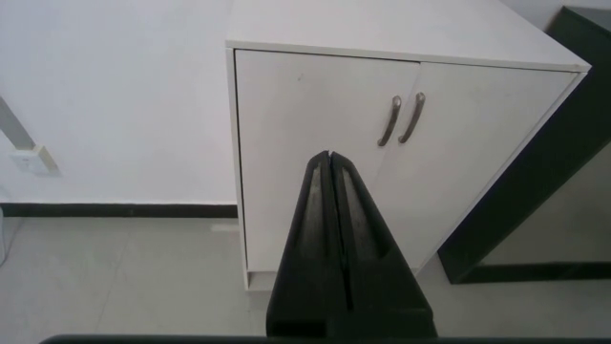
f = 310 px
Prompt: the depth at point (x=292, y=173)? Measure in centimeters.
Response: Roughly 51.0 centimeters

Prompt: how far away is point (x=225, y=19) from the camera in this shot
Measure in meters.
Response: Roughly 0.581 meters

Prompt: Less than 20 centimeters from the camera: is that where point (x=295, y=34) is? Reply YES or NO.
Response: NO

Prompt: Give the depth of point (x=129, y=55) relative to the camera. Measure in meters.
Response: Roughly 0.627 meters

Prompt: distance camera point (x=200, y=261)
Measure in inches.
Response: Roughly 36.5 inches

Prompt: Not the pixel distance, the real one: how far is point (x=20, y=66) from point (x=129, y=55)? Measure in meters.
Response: Roughly 0.220 meters

